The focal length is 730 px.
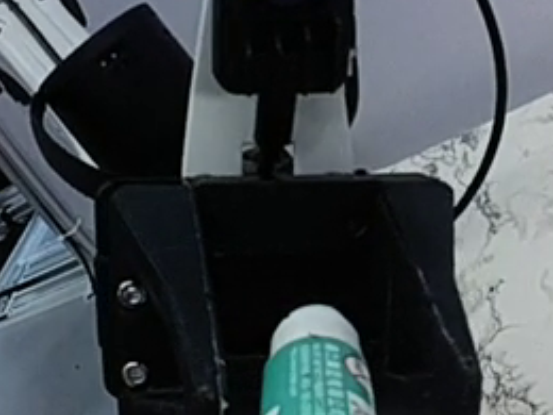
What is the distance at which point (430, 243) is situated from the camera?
16.8 centimetres

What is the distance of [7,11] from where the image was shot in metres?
0.399

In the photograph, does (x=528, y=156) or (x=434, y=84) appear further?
(x=434, y=84)

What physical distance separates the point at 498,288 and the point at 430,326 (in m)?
0.460

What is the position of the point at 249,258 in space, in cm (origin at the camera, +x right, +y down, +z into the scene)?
(-0.7, 1.4, 20.0)

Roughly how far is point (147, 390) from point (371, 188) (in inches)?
3.11

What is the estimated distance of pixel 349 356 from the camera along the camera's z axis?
115 mm

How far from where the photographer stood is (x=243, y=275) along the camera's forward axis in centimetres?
20.3

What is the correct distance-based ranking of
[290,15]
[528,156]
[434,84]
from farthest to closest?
[434,84] → [528,156] → [290,15]

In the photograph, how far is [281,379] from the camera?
0.367 feet

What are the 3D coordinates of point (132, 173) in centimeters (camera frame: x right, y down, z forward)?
(-5.4, -1.2, 27.2)

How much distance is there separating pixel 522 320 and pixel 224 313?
0.397 meters

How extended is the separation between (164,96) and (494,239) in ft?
1.442

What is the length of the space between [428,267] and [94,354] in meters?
0.745

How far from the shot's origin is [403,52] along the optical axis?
2.594 feet

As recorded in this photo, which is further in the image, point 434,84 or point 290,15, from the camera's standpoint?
point 434,84

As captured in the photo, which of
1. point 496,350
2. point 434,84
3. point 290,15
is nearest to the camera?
point 290,15

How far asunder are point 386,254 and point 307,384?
8.1 centimetres

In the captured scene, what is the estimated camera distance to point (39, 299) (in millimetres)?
1047

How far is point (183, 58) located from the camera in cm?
27.1

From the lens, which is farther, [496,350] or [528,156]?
[528,156]

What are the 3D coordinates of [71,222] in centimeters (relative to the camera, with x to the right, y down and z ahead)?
(-27.5, 2.3, 96.4)

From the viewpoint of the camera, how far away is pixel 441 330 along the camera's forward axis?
0.144 m
